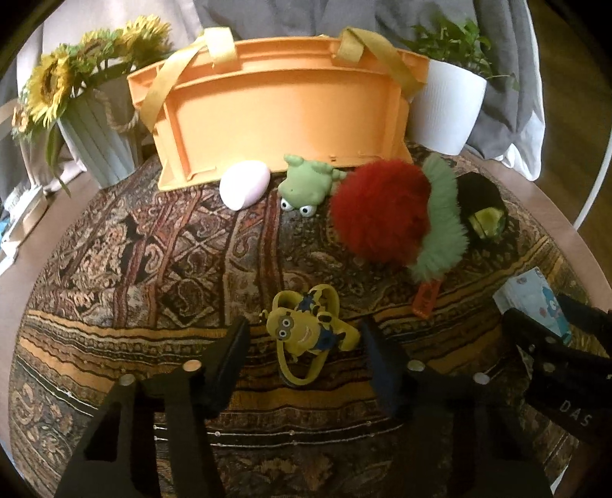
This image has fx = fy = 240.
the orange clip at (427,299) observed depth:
13cm.
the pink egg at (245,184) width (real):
5cm.
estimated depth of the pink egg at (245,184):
19cm.
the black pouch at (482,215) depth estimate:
13cm.
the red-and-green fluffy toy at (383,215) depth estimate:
13cm.
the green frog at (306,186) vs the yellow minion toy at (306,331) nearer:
The yellow minion toy.
